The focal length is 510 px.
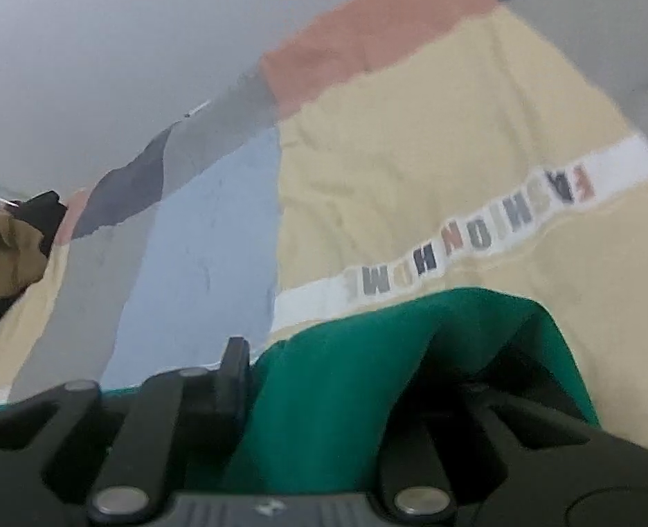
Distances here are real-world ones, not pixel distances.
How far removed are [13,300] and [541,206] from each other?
613 millimetres

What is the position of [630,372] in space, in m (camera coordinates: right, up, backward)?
(0.110, -0.040, -0.158)

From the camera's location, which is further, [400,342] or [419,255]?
[419,255]

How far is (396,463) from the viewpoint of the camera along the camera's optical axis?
6.9cm

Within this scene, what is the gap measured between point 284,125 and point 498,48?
0.202 meters

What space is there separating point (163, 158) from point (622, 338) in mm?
525

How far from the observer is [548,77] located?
284 millimetres

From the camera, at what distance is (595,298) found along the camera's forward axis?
0.604 feet

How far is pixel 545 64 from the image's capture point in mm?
294

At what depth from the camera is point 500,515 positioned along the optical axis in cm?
5.5

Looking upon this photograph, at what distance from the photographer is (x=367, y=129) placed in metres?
0.368

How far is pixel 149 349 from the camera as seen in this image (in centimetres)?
34.8

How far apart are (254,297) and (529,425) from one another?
0.253 metres

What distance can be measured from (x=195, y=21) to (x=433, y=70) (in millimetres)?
1285

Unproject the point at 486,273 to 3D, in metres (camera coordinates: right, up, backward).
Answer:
(0.074, -0.005, -0.227)

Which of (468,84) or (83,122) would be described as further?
(83,122)

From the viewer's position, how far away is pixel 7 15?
4.279 feet

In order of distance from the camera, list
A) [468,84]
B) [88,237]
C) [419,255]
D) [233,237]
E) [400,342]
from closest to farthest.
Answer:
[400,342] → [419,255] → [468,84] → [233,237] → [88,237]

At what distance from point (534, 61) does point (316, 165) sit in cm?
17.5

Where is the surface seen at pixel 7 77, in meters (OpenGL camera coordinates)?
(-1.081, 0.633, -1.447)

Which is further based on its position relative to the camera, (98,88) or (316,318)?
(98,88)

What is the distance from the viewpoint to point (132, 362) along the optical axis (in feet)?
1.145

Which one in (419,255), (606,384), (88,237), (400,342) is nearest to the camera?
(400,342)
